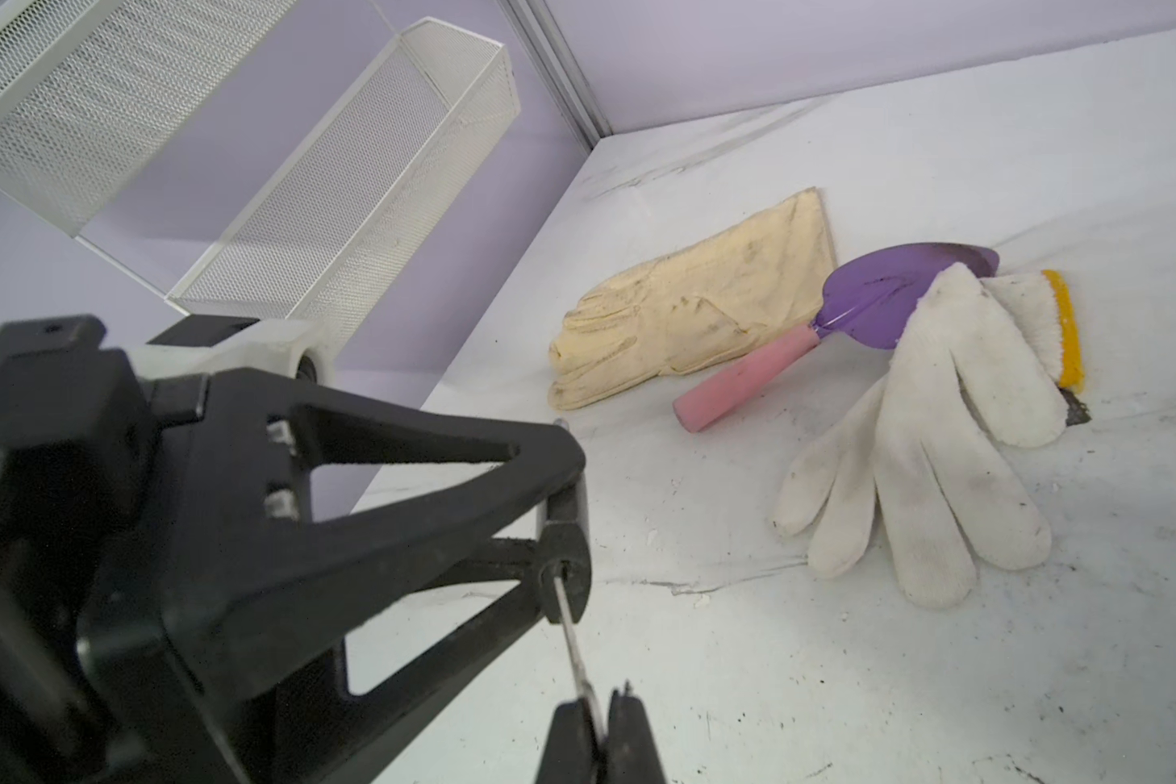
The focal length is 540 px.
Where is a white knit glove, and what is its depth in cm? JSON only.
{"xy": [906, 450], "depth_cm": 28.3}
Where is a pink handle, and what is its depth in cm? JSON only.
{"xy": [734, 383], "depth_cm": 35.6}
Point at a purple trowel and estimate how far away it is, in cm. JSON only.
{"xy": [873, 289], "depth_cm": 33.4}
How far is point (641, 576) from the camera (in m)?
0.35
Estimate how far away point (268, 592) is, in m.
0.08
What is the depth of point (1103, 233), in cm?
30.4
